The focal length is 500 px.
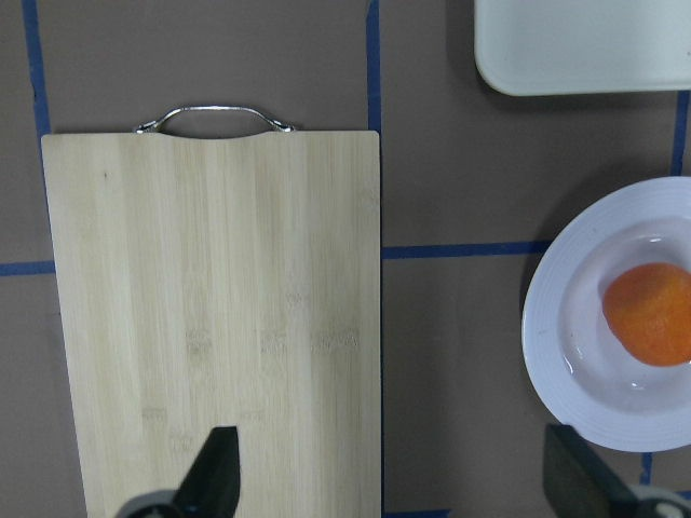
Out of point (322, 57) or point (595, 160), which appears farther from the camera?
point (595, 160)

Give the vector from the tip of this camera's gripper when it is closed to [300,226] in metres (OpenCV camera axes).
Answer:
(-0.048, -0.084, 0.217)

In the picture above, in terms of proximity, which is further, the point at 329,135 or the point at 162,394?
the point at 162,394

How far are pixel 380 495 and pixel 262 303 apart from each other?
194 mm

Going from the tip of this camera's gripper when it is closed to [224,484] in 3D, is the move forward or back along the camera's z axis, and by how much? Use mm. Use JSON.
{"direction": "back", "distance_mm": 29}

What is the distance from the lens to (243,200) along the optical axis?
0.372 m

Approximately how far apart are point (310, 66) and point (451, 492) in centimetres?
37.1

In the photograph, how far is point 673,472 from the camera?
1.466ft

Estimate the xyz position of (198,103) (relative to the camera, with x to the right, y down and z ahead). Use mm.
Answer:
(-110, -116, 368)

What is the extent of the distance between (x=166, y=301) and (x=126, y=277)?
0.034 meters

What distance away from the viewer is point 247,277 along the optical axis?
382 mm

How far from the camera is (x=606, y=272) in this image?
0.396 meters

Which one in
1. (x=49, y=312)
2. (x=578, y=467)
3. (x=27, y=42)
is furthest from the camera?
(x=49, y=312)

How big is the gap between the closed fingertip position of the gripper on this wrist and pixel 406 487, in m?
0.308

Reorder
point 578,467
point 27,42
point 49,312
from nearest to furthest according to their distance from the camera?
point 578,467, point 27,42, point 49,312

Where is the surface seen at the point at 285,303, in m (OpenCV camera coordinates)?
(-0.049, 0.033, 0.387)

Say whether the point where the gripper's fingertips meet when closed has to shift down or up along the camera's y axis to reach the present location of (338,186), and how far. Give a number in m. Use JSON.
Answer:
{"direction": "up", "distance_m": 0.114}

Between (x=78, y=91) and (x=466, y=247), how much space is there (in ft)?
1.029

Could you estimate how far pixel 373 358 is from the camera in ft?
1.313

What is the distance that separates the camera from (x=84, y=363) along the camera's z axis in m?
0.388

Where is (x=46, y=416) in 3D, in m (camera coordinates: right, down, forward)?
(-0.244, 0.126, 0.405)

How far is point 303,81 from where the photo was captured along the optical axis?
370 mm

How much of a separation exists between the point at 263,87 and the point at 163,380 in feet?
0.779

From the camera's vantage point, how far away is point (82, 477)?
40.5cm

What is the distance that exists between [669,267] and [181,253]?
365 mm

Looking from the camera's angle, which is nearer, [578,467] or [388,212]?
[578,467]

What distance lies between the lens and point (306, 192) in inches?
14.73
